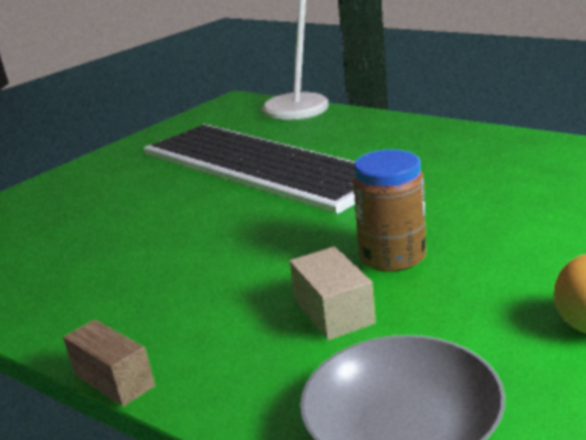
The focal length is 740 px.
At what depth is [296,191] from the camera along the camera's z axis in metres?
1.037

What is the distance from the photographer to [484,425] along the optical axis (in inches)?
22.47

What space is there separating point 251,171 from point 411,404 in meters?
0.562

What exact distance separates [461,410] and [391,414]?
0.059 m

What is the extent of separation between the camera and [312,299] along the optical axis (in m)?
0.744

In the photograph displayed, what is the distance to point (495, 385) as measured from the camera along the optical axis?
1.954 ft

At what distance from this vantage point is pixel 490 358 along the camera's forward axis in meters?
0.675

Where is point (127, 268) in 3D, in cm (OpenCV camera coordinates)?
(-20.1, 6.0, 92.1)

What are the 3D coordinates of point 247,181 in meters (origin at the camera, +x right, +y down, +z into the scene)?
(-0.066, -0.055, 1.101)

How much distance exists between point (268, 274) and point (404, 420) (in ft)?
0.990

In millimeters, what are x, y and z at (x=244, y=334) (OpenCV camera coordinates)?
(-50, 117, 763)

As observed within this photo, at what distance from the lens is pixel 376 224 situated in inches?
31.83

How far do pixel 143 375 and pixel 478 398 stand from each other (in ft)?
1.000

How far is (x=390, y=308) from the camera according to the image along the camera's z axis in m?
0.771

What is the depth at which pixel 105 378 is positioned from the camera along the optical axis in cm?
68.3

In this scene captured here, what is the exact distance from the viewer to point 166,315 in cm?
81.3
